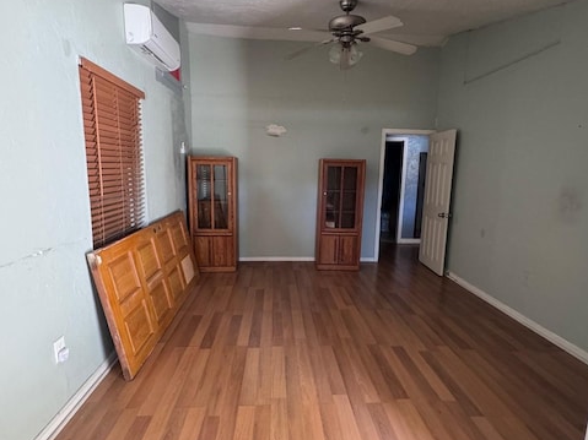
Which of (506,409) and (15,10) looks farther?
(506,409)

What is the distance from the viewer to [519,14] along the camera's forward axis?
3176 millimetres

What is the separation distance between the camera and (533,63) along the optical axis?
3.10 meters

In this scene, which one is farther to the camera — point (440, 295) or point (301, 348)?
point (440, 295)

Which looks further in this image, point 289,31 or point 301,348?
point 289,31

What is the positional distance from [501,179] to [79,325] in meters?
4.05

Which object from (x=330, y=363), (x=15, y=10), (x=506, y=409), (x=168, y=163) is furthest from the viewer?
(x=168, y=163)

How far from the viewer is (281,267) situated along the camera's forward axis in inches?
185

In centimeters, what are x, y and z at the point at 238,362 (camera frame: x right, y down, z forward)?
(-42, 107, 245)

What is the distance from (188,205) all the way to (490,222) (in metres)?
3.70

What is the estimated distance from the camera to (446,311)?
3.40 meters

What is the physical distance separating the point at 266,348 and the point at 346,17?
2889 millimetres

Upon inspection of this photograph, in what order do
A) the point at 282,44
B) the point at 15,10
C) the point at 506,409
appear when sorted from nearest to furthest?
the point at 15,10, the point at 506,409, the point at 282,44

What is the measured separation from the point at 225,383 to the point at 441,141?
13.4 feet

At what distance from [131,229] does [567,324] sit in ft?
12.5

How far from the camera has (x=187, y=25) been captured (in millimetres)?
4117

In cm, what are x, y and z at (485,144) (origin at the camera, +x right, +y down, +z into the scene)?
(222, -88, 378)

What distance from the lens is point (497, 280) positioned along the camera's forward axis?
356cm

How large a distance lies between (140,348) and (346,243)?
10.0ft

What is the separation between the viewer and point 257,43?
4459mm

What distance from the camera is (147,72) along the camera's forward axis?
302cm

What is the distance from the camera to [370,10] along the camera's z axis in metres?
3.17

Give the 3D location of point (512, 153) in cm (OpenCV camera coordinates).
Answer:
(226, -69, 338)
